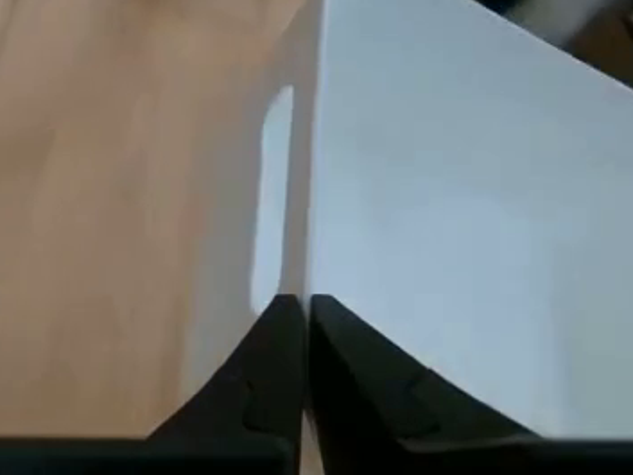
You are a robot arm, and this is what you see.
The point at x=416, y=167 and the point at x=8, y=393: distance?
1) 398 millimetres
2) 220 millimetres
2
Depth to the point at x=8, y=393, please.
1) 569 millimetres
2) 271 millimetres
2
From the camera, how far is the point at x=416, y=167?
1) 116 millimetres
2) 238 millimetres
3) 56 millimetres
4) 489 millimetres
2
